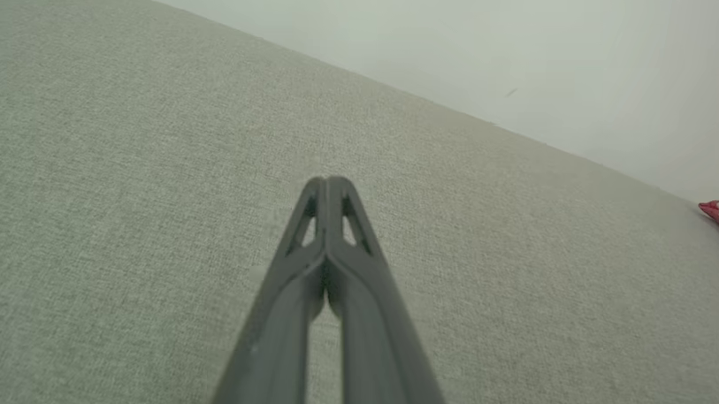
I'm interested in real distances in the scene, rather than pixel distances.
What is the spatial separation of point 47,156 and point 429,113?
0.303 meters

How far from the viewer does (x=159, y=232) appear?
7.34 inches

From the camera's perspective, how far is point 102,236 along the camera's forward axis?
0.571 feet

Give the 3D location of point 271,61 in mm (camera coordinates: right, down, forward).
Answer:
(-77, -122, 357)

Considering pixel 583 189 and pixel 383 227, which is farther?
pixel 583 189

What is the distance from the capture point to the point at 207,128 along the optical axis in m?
0.245

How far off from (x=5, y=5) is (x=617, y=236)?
500 millimetres

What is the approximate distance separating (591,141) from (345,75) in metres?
0.455

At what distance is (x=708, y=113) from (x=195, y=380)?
777 mm

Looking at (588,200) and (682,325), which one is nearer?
(682,325)

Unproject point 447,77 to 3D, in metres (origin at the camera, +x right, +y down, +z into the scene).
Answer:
(0.123, -0.176, 0.602)

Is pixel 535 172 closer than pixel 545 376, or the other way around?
pixel 545 376

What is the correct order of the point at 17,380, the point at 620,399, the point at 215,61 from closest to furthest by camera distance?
the point at 17,380 → the point at 620,399 → the point at 215,61

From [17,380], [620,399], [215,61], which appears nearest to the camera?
[17,380]

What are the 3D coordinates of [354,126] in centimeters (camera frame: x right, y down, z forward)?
(-0.4, -5.5, 31.3)

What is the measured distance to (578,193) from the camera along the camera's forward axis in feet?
1.294

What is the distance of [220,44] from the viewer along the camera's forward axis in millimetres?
345

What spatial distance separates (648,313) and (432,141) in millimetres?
178

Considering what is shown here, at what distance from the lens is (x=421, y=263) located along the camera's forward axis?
23.5 cm

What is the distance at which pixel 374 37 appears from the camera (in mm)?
560

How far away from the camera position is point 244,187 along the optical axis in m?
0.223

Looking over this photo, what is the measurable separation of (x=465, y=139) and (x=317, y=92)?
5.33 inches

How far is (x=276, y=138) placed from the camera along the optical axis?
0.265 m
